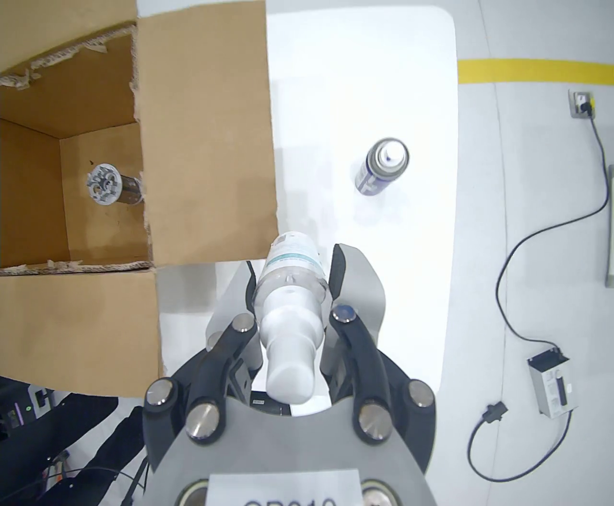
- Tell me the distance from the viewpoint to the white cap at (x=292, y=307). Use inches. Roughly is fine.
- 3 in.
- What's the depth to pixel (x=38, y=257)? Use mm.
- 356 mm.
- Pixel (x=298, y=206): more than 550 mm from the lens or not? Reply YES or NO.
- NO.
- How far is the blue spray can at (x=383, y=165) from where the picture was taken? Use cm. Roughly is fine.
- 24 cm.
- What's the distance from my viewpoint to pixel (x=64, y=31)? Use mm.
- 205 mm.
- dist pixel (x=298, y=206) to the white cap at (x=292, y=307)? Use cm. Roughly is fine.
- 29 cm.
